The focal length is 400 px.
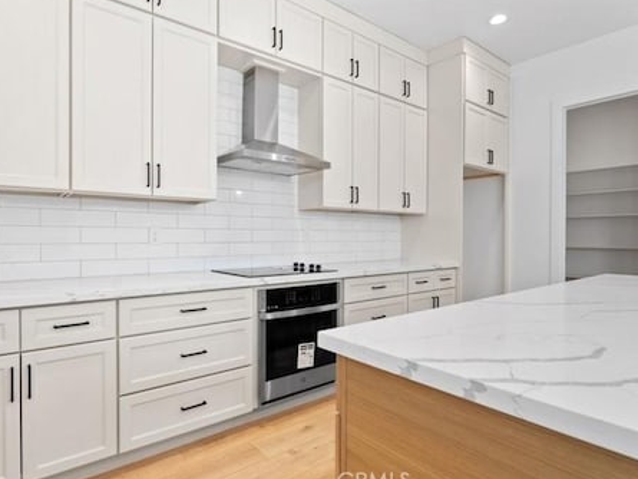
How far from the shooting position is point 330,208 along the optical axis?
10.6ft

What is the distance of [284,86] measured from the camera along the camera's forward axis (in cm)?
323

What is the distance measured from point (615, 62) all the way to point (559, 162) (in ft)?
3.01

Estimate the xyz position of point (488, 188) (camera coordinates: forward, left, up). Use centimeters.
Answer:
(455, -181, 56)

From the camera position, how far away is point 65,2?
1859mm

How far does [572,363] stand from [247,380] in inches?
73.4

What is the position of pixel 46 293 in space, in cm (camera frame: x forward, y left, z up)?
(160, 116, -23)

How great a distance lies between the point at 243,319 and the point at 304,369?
1.97 feet

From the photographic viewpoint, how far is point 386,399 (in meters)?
0.82

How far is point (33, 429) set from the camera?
1.58 m

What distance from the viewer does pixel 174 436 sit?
203 centimetres

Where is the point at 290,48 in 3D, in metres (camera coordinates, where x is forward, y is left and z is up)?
(2.85, 0.22, 1.37)

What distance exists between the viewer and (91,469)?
70.8 inches

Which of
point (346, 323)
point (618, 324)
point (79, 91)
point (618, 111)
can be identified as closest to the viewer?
point (618, 324)

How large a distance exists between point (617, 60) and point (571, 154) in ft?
4.33

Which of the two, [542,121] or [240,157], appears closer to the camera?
[240,157]

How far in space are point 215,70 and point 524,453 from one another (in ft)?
8.02

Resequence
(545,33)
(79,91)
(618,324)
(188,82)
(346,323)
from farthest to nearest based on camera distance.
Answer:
(545,33) > (346,323) > (188,82) > (79,91) > (618,324)

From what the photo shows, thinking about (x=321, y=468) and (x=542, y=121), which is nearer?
(x=321, y=468)

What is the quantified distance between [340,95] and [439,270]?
1730mm

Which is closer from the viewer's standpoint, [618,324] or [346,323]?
[618,324]

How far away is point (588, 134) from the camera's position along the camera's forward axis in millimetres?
4781

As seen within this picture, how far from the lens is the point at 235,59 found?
2699mm
